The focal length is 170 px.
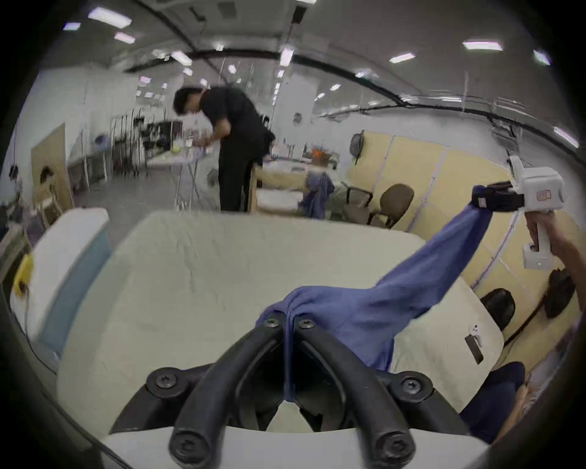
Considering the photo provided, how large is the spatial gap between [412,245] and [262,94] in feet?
22.233

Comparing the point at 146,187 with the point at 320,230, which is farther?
the point at 146,187

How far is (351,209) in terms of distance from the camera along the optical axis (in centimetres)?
167.1

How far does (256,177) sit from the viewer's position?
109.0 cm

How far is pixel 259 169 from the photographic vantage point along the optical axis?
1.050 meters

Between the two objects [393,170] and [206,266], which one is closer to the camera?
[206,266]

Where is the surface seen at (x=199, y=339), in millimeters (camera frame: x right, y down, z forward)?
(-249, 274, 363)

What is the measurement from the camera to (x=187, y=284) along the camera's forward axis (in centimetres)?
49.6

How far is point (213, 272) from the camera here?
1.856 feet

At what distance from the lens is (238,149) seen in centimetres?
109.7

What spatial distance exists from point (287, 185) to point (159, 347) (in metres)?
1.009

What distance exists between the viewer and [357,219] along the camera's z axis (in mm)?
1460

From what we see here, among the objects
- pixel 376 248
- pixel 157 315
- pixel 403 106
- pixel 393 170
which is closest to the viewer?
pixel 157 315

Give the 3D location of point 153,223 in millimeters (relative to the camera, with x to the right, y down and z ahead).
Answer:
(-724, -65, 713)

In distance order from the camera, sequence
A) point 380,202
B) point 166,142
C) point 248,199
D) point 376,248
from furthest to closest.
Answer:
1. point 166,142
2. point 380,202
3. point 248,199
4. point 376,248

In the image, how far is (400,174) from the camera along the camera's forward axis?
1.885m

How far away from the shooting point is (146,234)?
62.8 cm

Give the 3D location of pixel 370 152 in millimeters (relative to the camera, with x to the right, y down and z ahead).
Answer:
(1306, -1414, 2542)

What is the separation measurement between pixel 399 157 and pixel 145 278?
2.694m

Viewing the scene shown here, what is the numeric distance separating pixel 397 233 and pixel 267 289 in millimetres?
1089

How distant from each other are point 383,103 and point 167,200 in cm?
881.0

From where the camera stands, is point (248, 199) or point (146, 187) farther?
point (146, 187)

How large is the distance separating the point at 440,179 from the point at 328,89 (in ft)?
22.316
